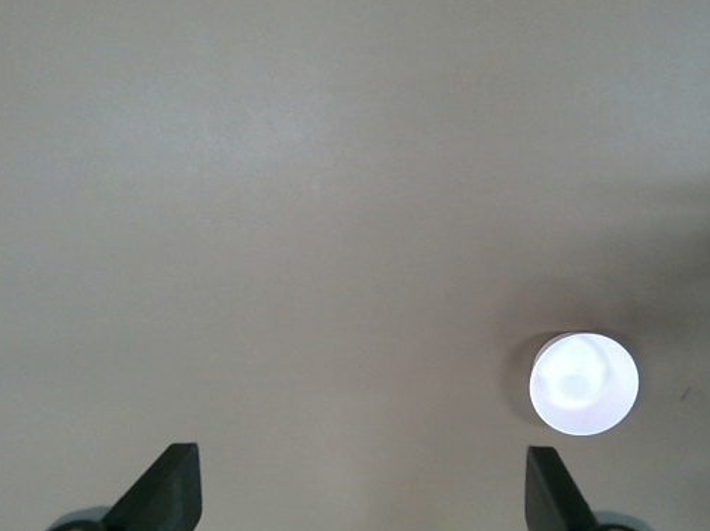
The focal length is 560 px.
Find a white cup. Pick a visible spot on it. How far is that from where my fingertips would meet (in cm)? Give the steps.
Where the fingertips would meet: pixel (362, 479), depth ≈ 16.4 cm
White cup: pixel (583, 383), depth ≈ 64.8 cm
Forward = object depth - fingertip depth = 64.8 - 16.4 = 48.4 cm
Right of the fingertips ≈ 22.9 cm
Down from the fingertips ≈ 7.0 cm
Total distance = √(forward² + right² + down²) = √(48.4² + 22.9² + 7.0²) = 54.0 cm
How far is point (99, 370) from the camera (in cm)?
67.6
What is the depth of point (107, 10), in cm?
60.0
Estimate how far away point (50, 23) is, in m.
0.60
